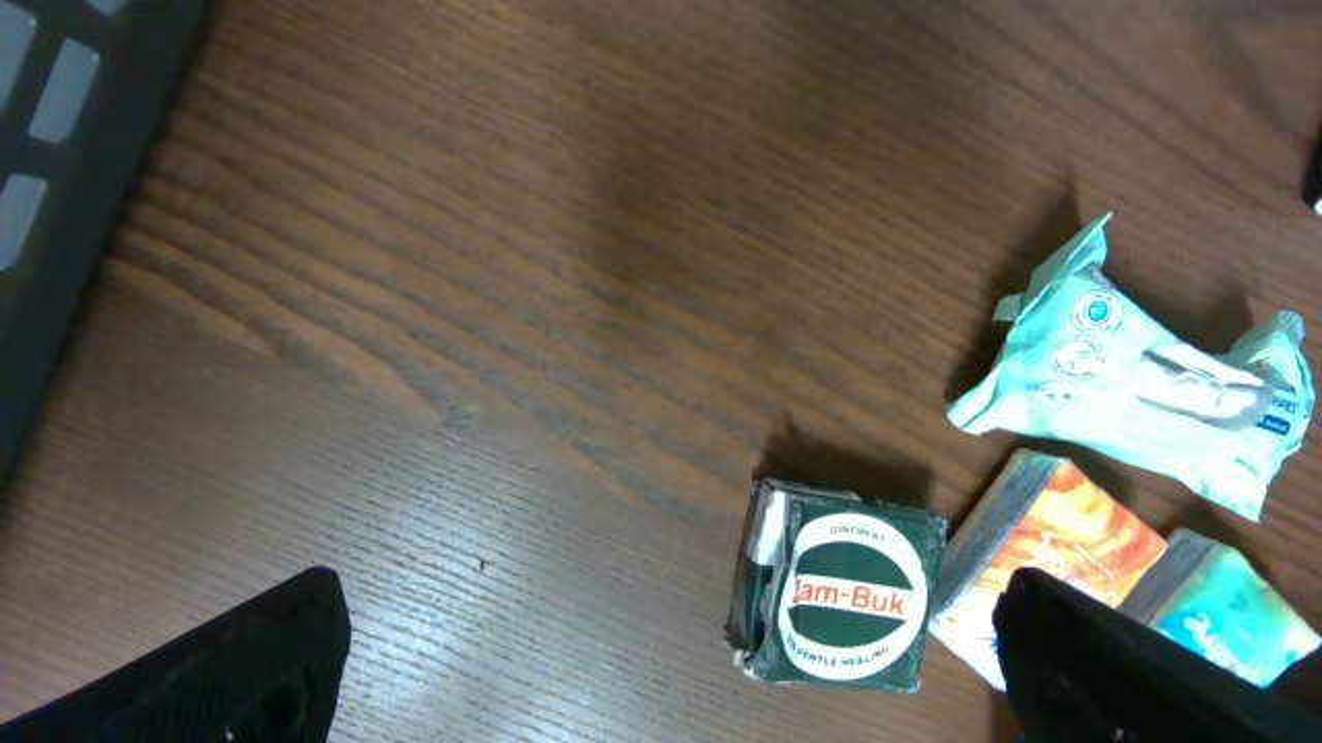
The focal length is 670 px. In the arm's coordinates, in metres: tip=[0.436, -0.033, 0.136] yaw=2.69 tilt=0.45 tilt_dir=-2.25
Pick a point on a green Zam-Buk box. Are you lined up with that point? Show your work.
Green Zam-Buk box: pixel (841, 556)
Spot straight below the gripper: (618, 459)
Gap right in the picture ≈ 0.071 m
Gap up in the picture ≈ -0.028 m
Picture right, in the arm's axes = (cos(yaw), sin(yaw)) = (cos(2.69), sin(2.69)) = (-0.900, 0.436)
Picture up, in the arm's axes = (-sin(yaw), cos(yaw)) = (-0.436, -0.900)
Move = gap right × picture right + gap up × picture up = 0.071 × (-0.900, 0.436) + (-0.028) × (-0.436, -0.900) = (-0.052, 0.056) m
Goal = tip + move = (0.436, -0.033) + (-0.052, 0.056) = (0.384, 0.023) m
Distance to move = √((-0.052)² + 0.056²) = 0.076 m
Lined up (within 0.02 m)? 0.076 ≥ 0.02, so no
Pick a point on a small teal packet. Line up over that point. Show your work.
Small teal packet: pixel (1099, 382)
Spot straight below the gripper: (618, 459)
Gap right in the picture ≈ 0.152 m
Gap up in the picture ≈ 0.029 m
Picture right, in the arm's axes = (cos(yaw), sin(yaw)) = (cos(2.69), sin(2.69)) = (-0.900, 0.436)
Picture up, in the arm's axes = (-sin(yaw), cos(yaw)) = (-0.436, -0.900)
Move = gap right × picture right + gap up × picture up = 0.152 × (-0.900, 0.436) + 0.029 × (-0.436, -0.900) = (-0.149, 0.040) m
Goal = tip + move = (0.436, -0.033) + (-0.149, 0.040) = (0.287, 0.007) m
Distance to move = √((-0.149)² + 0.040²) = 0.154 m
Already lined up (within 0.02 m)? 0.154 ≥ 0.02, so no
